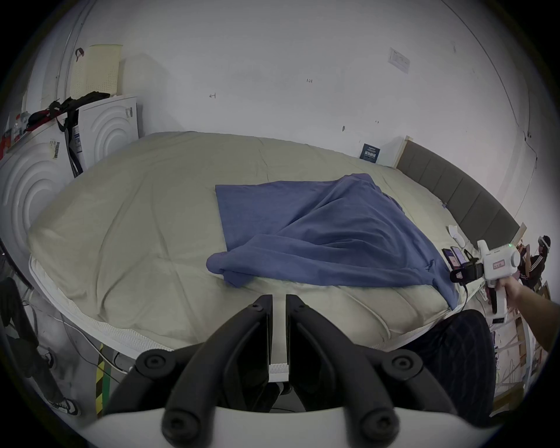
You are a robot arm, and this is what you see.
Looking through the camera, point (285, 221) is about 0.358 m away.
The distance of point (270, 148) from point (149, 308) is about 0.802 m.
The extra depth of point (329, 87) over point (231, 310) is 0.665 m.
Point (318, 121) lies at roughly 1.038 m from the camera.
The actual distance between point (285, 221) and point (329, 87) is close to 1.134 m.
